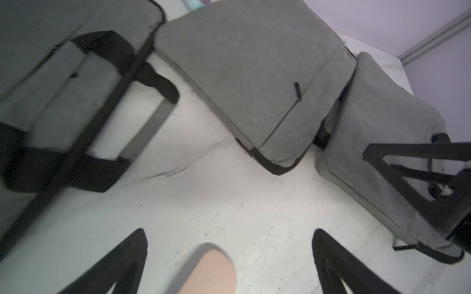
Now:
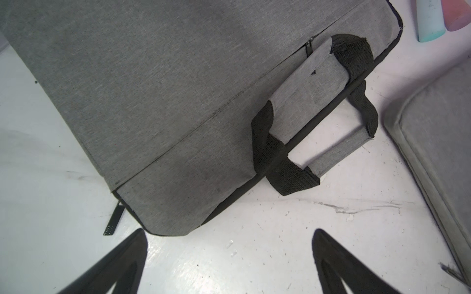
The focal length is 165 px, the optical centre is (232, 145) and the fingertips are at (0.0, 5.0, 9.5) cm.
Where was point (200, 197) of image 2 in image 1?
out of view
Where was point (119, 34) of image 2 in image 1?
out of view
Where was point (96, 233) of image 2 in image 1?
out of view
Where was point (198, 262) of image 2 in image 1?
out of view
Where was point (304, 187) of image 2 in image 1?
[120, 174]
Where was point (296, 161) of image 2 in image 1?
[108, 156]
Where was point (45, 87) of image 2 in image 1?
out of view
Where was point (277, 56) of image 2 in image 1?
[15, 75]
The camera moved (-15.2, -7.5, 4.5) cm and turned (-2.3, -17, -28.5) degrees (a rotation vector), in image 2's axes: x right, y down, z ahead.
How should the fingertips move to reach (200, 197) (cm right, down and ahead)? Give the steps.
Same point in image 1: out of view, so can't triangulate
Depth ≈ 14.6 cm
Right of the camera ≈ -2.9 cm
Down from the camera ≈ 4.3 cm
From the fingertips = (right, down, depth) − fingertips = (-2.9, 4.3, 14.6) − (0.0, 5.0, 9.5) = (-2.9, -0.7, 5.1) cm
Would the fingertips close on that exact spot? no
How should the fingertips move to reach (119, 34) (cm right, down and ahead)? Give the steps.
Same point in image 1: out of view, so can't triangulate
Depth ≈ 15.0 cm
Right of the camera ≈ -10.4 cm
Down from the camera ≈ -9.4 cm
From the fingertips = (right, down, depth) − fingertips = (-10.4, -9.4, 15.0) − (0.0, 5.0, 9.5) = (-10.4, -14.4, 5.5) cm
Would the fingertips close on that exact spot? no
